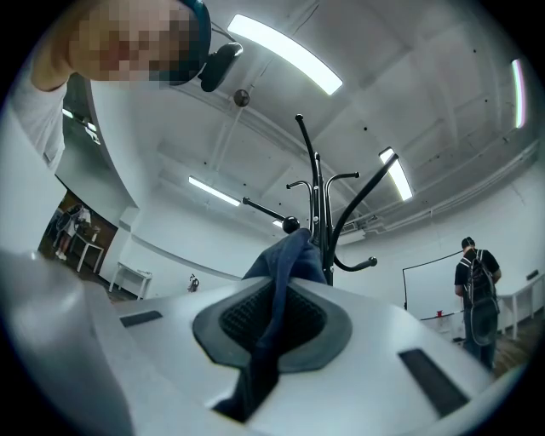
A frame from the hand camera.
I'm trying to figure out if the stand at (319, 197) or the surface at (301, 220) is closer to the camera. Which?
the stand at (319, 197)
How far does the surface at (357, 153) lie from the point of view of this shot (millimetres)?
~2045 millimetres
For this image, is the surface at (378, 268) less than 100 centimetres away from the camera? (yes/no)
no
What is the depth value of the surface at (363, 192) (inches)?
~8.1 inches
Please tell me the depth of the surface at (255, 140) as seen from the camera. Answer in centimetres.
~214.5 centimetres
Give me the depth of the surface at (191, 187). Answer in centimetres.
~311.9 centimetres
